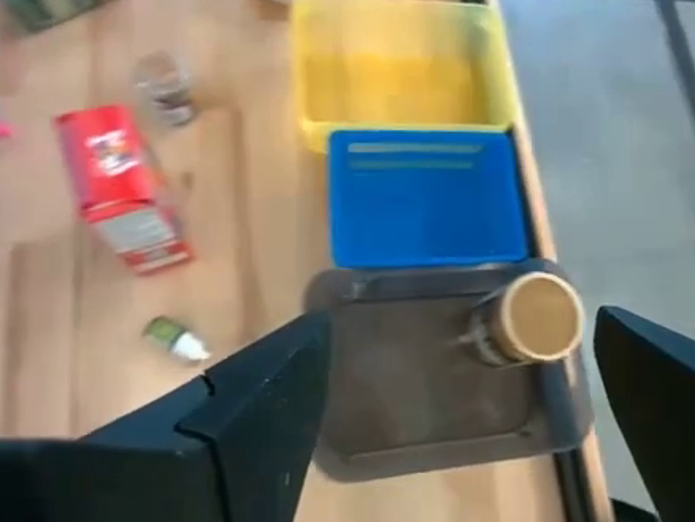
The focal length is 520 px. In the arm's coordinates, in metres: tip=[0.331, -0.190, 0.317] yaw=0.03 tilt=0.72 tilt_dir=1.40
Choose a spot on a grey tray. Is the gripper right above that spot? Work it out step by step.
Grey tray: at (397, 394)
Going straight down, the gripper lands at: (366, 405)
Error right in the picture ~ 0.024 m
Error up in the picture ~ 0.009 m
Picture right, in the arm's axes = (cos(yaw), sin(yaw)) = (cos(0.03), sin(0.03)) = (1.000, 0.030)
Picture up, in the arm's axes = (-sin(yaw), cos(yaw)) = (-0.030, 1.000)
Move = error right * picture right + error up * picture up = 0.024 * (1.000, 0.030) + 0.009 * (-0.030, 1.000) = (0.024, 0.010) m
Goal = tip + move = (0.331, -0.190) + (0.024, 0.010) = (0.355, -0.180) m
Distance to move = sqrt(0.024**2 + 0.010**2) = 0.026 m
Lined up (within 0.02 m)? 0.026 >= 0.02, so no
